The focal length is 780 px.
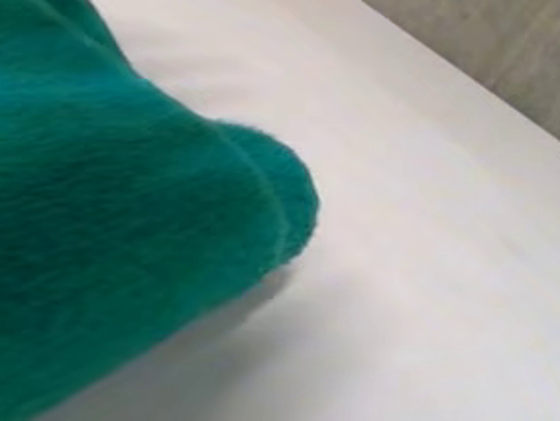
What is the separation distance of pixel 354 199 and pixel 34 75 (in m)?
0.181

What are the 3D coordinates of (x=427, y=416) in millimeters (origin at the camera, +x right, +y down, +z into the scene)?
(47, 67, 272)

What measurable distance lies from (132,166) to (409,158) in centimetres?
25.5

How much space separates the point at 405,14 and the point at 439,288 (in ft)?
1.358

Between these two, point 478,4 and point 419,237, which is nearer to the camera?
point 419,237

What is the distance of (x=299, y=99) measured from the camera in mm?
436

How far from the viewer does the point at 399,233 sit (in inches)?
14.47

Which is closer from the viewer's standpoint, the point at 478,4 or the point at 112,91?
the point at 112,91

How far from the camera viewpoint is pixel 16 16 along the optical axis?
0.244 meters

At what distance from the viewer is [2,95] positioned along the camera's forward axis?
21.5 centimetres

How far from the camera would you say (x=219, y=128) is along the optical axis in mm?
257

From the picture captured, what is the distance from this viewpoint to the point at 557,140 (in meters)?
0.648

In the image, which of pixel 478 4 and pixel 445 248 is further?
pixel 478 4

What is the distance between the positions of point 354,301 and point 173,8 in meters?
0.232

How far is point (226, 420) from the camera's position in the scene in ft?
0.730

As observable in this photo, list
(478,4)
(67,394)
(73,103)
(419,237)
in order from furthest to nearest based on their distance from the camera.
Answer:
(478,4) > (419,237) > (73,103) > (67,394)

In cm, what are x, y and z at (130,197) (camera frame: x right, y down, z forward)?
(-4.1, -0.4, 20.9)

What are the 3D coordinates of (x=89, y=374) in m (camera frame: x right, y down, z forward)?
(-0.047, 0.041, 0.189)

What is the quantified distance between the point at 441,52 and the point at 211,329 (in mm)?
501

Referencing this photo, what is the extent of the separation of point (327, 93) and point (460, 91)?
19.1cm

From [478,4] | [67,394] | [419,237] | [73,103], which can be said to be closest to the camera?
[67,394]

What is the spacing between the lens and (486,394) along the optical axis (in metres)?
0.300

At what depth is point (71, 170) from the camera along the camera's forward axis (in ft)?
0.670
